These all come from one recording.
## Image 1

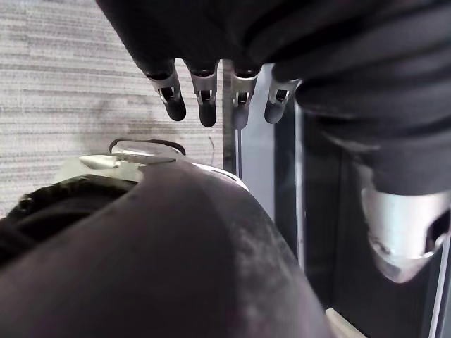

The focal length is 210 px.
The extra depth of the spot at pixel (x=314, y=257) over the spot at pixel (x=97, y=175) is 55.1 centimetres.
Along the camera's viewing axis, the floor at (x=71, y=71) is 49.1 centimetres out.
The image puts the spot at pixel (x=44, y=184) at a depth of 50.1 centimetres.
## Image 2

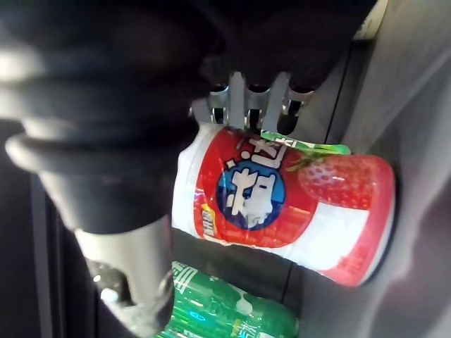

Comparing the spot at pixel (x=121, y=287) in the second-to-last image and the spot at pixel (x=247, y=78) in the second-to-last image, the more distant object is the spot at pixel (x=247, y=78) in the second-to-last image.
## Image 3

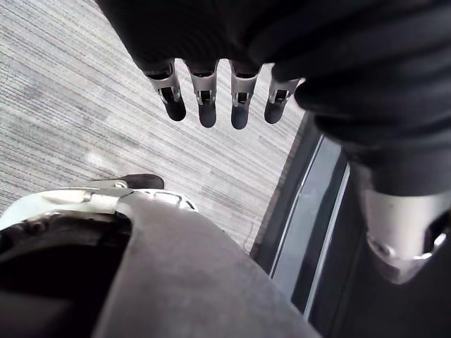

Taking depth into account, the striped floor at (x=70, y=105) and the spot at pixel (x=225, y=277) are 61.2 centimetres apart.
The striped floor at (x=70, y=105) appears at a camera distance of 50.4 centimetres.
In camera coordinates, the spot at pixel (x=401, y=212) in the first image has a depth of 7.9 centimetres.
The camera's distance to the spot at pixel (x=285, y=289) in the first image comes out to 6.2 centimetres.
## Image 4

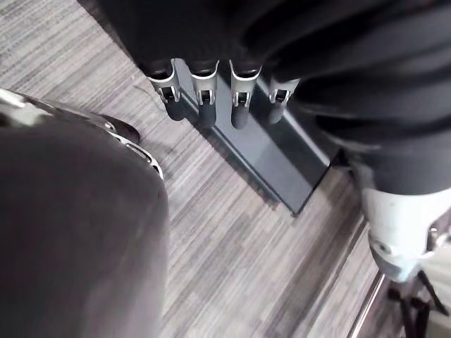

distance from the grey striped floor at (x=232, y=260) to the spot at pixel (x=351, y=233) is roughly 58.2 centimetres
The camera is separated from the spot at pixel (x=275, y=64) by 7.1 centimetres.
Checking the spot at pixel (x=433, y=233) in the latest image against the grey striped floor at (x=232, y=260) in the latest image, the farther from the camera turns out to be the grey striped floor at (x=232, y=260) in the latest image.
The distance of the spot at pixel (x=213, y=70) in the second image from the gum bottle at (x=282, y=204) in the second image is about 6.2 centimetres.
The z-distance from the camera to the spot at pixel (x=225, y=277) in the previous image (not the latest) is 6.1 centimetres.
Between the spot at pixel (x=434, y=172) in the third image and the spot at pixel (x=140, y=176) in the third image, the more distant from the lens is the spot at pixel (x=140, y=176) in the third image.
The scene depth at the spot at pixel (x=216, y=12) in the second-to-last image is 6.2 centimetres.
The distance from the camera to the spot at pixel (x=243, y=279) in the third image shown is 6.1 centimetres.
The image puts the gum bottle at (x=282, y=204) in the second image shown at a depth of 9.5 centimetres.
